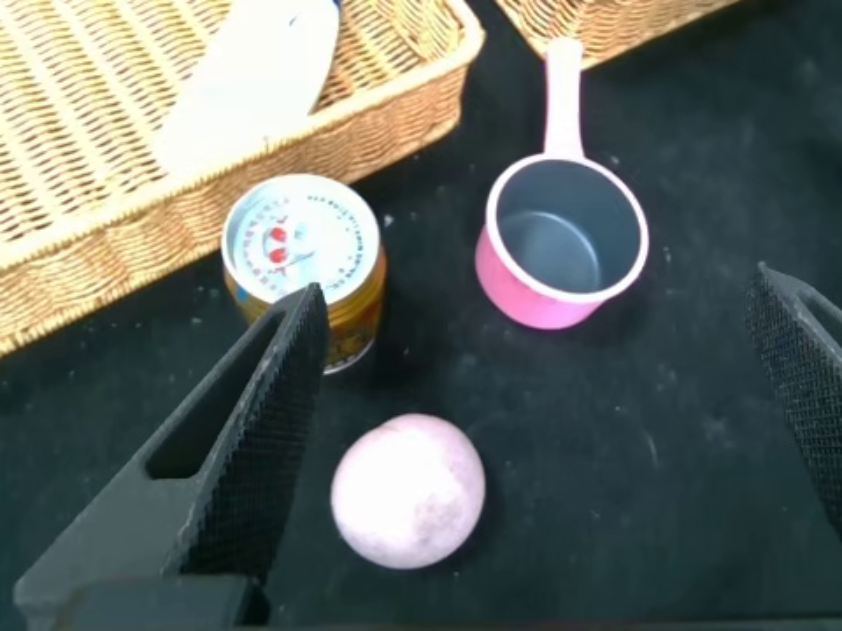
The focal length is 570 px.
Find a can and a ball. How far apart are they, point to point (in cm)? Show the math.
Can: at (306, 263), depth: about 22.4 cm
Ball: at (407, 491), depth: about 23.8 cm
Gap in the image plane: about 10.2 cm
Depth gap = 23.8 - 22.4 = 1.4 cm
Straight-line distance = sqrt(gap in the image plane^2 + depth gap^2) = sqrt(10.2^2 + 1.4^2) = 10.3 cm
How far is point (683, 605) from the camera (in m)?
0.293
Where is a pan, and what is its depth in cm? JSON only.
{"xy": [565, 246], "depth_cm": 34.9}
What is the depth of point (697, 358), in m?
0.347
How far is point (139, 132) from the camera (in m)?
0.309
